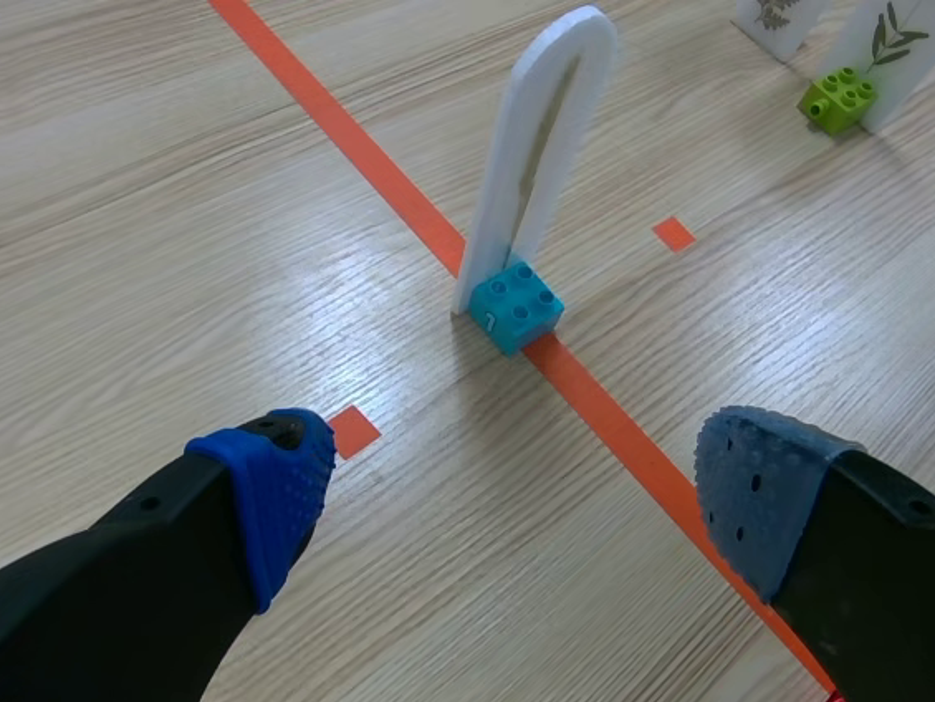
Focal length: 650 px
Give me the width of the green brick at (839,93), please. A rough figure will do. roughly 4 cm
